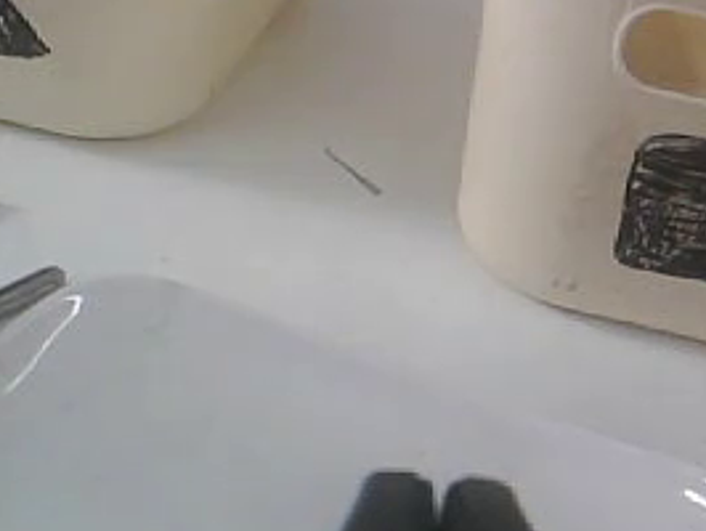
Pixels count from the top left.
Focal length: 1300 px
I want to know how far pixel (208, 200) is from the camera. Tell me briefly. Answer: Close to 49.6 cm.
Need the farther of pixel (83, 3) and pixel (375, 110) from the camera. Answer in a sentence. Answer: I'd go with pixel (375, 110).
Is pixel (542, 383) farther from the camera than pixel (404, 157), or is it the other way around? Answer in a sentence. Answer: The more distant is pixel (404, 157).
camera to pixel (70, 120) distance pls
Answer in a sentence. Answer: That's 51.0 cm.
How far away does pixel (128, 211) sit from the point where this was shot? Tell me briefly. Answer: 48.5 cm, roughly.
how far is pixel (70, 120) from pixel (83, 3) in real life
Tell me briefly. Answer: Approximately 5.4 cm.
